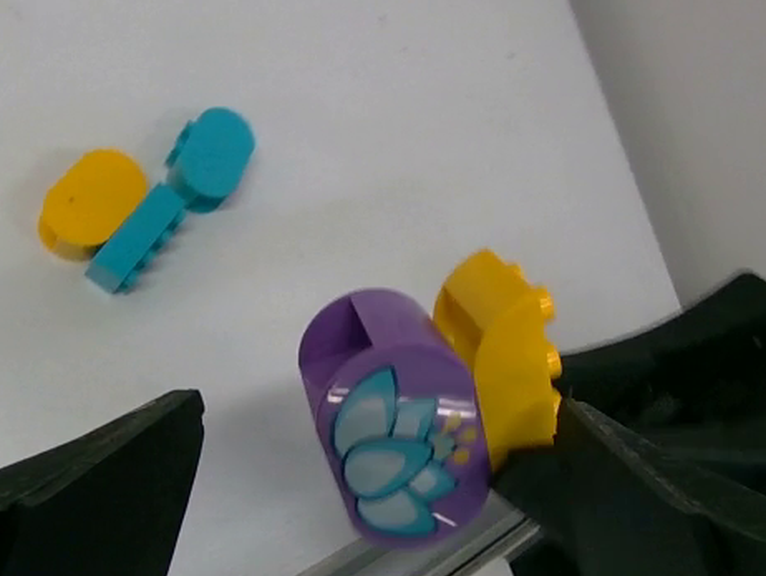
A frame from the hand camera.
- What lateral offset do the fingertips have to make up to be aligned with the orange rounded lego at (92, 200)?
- Left 16.5 cm
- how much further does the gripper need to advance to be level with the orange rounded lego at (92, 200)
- About 19.9 cm
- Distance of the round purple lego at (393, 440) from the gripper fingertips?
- About 0.8 cm
